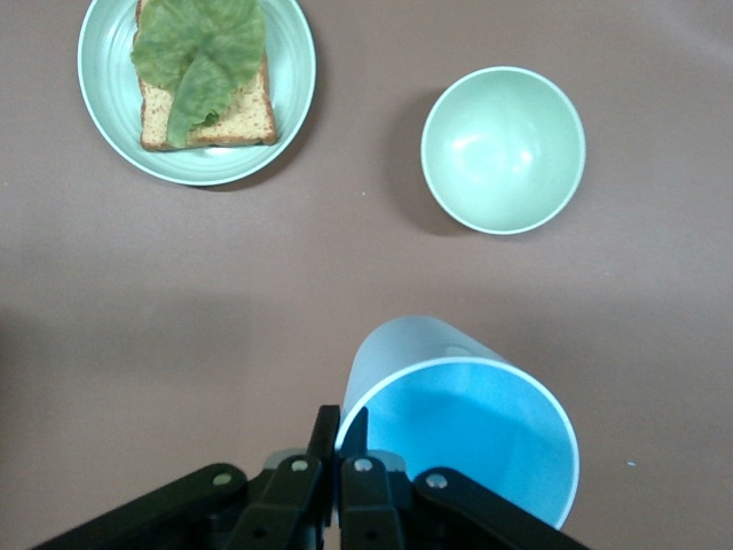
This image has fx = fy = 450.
**Report the point-to-point distance between the point at column 119, row 151 and the point at column 158, row 148. Report lengths in meters. Roughly is fine. Answer in JSON.**
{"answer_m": 0.03}

**Give the depth of the point at column 479, row 399 relative to the camera. Report lengths in meters. Roughly is fine. Answer in JSON.**
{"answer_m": 0.20}

**Find a pale-green bowl and give the pixel. Answer in JSON.**
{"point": [503, 150]}

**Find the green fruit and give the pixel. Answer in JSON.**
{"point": null}

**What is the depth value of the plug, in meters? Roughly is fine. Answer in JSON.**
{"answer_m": null}

